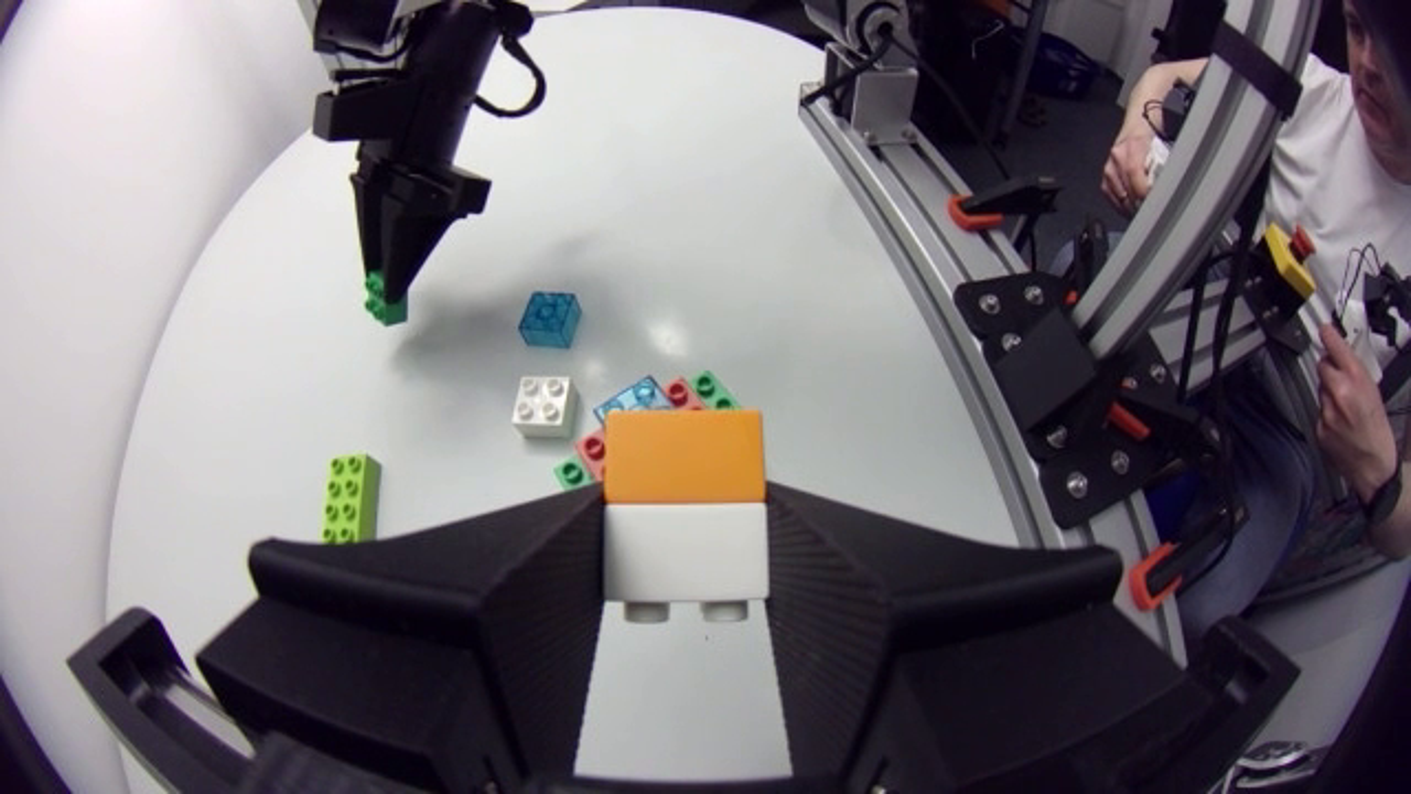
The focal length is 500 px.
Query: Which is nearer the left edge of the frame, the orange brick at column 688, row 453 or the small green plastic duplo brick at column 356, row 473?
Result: the small green plastic duplo brick
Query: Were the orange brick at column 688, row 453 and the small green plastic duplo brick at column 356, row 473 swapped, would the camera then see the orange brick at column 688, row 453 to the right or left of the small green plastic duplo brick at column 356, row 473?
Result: left
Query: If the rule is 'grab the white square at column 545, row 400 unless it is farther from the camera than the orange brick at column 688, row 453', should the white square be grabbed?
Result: no
